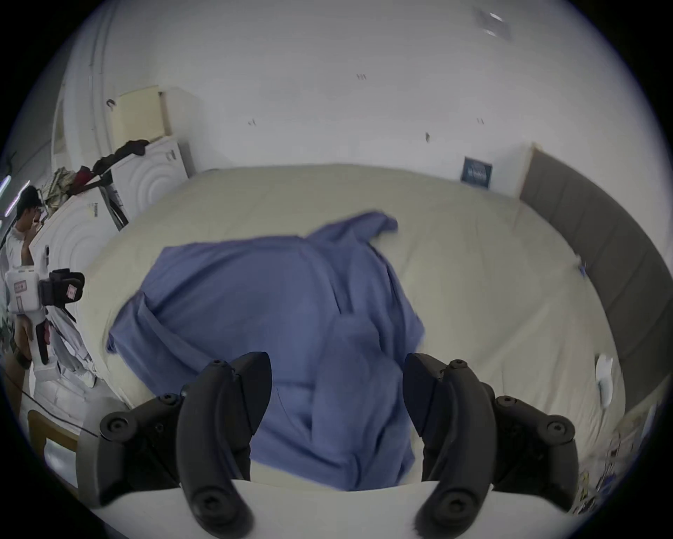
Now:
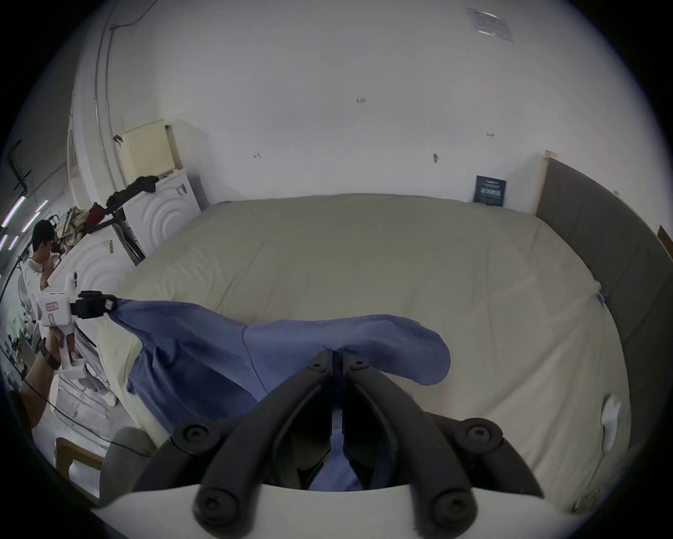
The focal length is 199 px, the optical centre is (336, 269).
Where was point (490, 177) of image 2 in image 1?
[478, 160]
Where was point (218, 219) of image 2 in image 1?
[208, 182]
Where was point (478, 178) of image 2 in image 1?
[466, 160]
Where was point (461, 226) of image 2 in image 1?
[451, 196]
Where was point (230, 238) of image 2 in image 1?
[223, 196]
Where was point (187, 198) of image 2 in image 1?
[176, 164]
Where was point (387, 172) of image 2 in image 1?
[380, 146]
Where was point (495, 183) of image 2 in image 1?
[482, 166]
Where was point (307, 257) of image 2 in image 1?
[308, 208]
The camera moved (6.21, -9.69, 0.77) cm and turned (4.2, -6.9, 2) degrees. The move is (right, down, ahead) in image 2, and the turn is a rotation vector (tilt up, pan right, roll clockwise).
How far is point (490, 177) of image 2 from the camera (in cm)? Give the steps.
Same point in image 1: (478, 160)
Lens distortion: too large to triangulate
Depth ≈ 71.3 cm
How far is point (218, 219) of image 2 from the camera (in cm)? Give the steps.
Same point in image 1: (208, 182)
Lens distortion: too large to triangulate
Depth ≈ 92.4 cm
